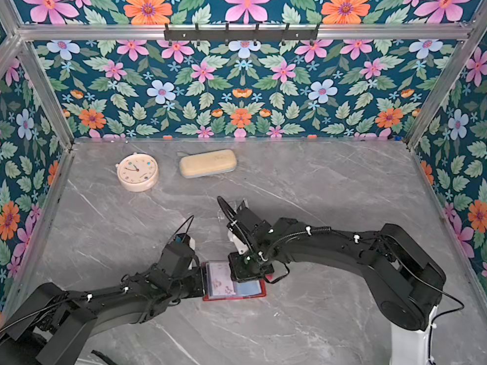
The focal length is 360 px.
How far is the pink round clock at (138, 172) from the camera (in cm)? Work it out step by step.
Endpoints: (117, 172), (158, 172)
Real size: about 12.8 cm
Size in the image = 158 - 117 = 41 px
Depth = focal length * real size / size in the image = 360 * 12.8 / 41 = 112.4 cm
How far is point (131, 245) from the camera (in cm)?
100.0
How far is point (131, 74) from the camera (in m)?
1.073
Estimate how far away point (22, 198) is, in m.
1.029
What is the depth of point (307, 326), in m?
0.853
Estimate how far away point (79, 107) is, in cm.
117.3
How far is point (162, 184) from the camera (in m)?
1.121
